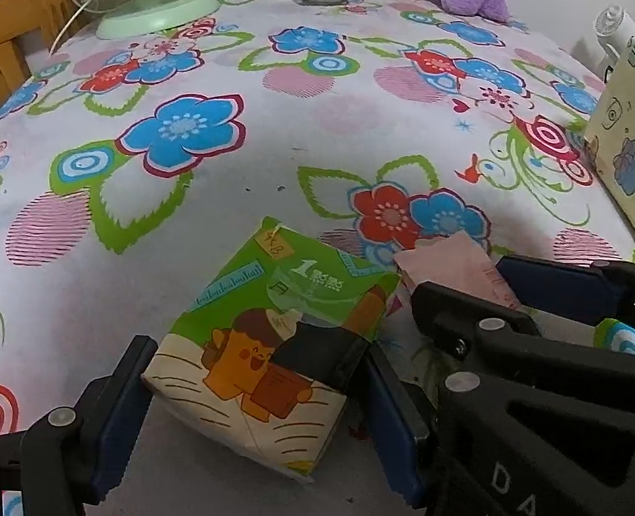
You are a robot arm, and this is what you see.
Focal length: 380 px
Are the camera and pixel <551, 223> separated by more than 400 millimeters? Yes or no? No
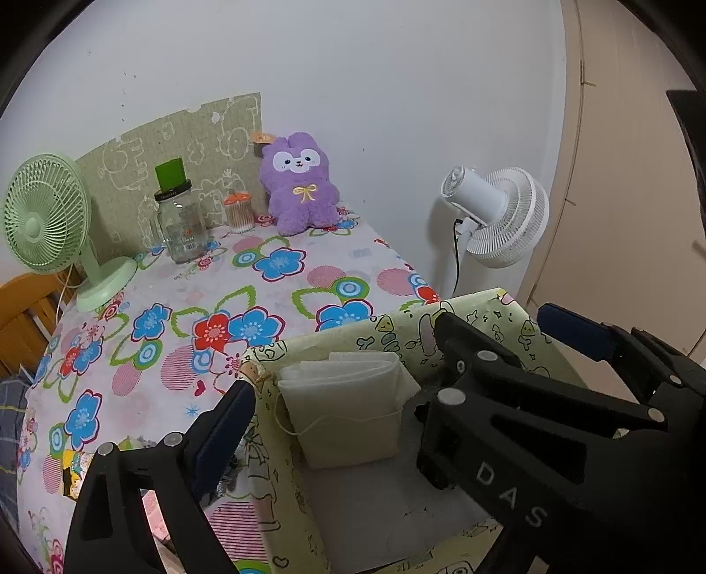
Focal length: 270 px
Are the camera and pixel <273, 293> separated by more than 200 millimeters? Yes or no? Yes
